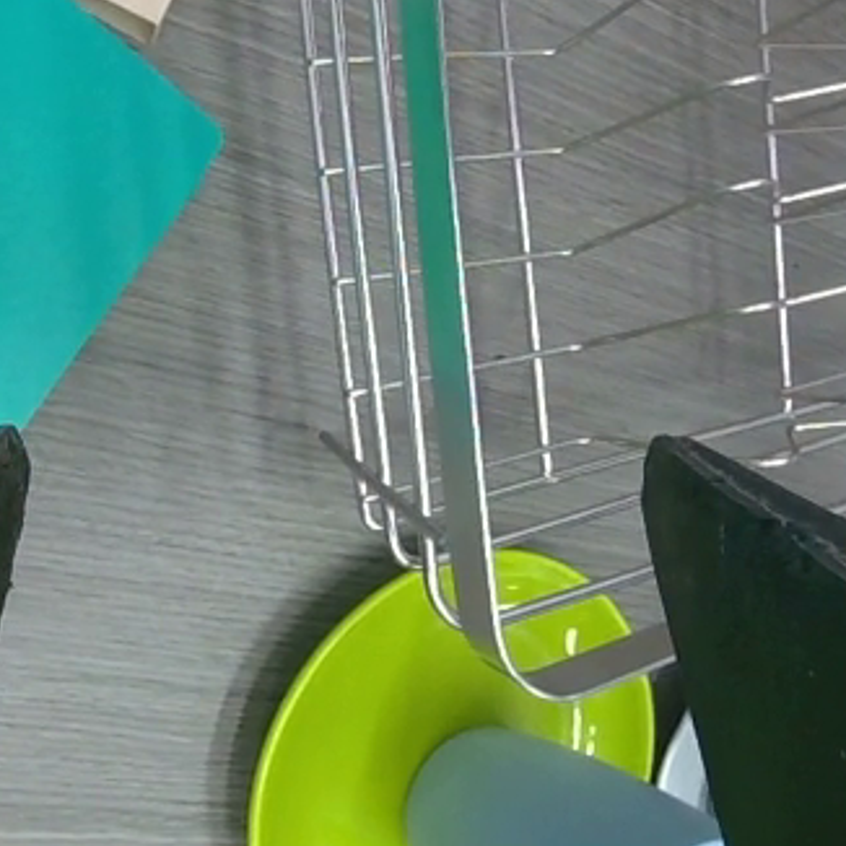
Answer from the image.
Query: Which horizontal direction in the frame leads the dish rack located at [709, 144] to the light blue cup located at [541, 844]?
Result: left
Query: Moving forward 0.4 metres, would the gripper's fingertips go farther than the dish rack located at [709, 144]? Yes or no?
Result: Yes
Query: To reach the light blue cup located at [541, 844], which vertical direction in the picture must the dish rack located at [709, 144] travel?
Result: down
